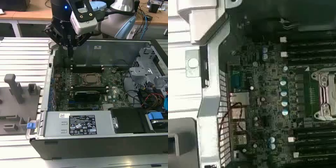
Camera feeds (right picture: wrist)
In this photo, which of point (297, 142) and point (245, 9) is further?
point (297, 142)

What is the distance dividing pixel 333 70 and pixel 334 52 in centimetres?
2.7

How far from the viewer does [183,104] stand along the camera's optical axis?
0.388 metres

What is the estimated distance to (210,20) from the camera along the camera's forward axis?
0.221 m

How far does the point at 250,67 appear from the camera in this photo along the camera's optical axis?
364mm

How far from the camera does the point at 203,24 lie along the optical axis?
22.2 cm

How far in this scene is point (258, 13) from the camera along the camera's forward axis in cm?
28.0

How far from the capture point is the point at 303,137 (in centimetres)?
34.1

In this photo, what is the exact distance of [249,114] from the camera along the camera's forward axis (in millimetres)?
357

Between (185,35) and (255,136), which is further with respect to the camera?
(185,35)

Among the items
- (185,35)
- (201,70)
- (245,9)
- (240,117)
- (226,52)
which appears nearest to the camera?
(201,70)

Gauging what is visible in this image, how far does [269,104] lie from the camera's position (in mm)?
356

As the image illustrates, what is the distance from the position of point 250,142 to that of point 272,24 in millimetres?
161

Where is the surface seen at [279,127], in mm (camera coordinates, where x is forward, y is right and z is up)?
(350, 39, -60)

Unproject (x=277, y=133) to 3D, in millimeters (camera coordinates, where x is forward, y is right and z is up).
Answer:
(350, 36, -69)

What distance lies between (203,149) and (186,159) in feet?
0.600

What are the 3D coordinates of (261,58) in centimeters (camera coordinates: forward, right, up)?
(36.4, 1.4, 3.6)

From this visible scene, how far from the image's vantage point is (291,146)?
344 millimetres

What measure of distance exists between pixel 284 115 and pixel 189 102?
0.463 ft

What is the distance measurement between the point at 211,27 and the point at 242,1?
0.034 meters

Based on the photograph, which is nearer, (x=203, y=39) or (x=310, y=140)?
(x=203, y=39)

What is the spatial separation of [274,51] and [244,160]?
0.513ft

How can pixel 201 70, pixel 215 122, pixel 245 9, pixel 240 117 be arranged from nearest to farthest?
pixel 215 122 < pixel 201 70 < pixel 245 9 < pixel 240 117
